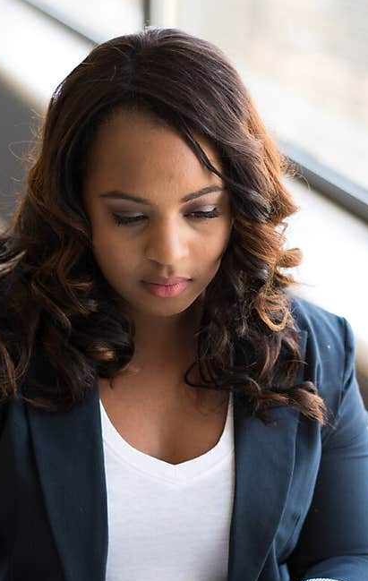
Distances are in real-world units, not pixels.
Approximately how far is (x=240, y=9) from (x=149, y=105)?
7.29ft

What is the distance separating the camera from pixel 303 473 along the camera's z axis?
151cm

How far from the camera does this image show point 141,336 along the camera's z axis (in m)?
1.55

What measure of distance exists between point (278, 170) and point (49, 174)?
25 centimetres

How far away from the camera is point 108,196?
4.56 ft

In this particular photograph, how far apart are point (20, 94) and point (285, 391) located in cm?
248

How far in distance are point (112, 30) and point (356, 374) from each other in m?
2.36

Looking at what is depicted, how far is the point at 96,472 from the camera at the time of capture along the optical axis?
1446 mm

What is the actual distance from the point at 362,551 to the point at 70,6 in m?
3.43

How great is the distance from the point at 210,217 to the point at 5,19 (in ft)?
11.5

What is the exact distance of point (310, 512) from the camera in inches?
61.3

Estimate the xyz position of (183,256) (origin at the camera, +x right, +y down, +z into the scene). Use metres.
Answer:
(0.00, -0.03, 1.39)

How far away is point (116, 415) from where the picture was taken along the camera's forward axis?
1503 mm

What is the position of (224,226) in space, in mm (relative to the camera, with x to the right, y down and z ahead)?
(42, -66, 1440)

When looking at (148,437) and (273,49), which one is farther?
(273,49)

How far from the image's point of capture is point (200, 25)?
378 cm

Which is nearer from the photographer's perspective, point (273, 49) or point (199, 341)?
point (199, 341)

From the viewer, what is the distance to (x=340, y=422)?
1.55 meters

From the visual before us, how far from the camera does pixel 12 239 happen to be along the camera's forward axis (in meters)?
1.55

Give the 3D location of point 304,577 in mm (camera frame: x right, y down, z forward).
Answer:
(139, 328, 1528)
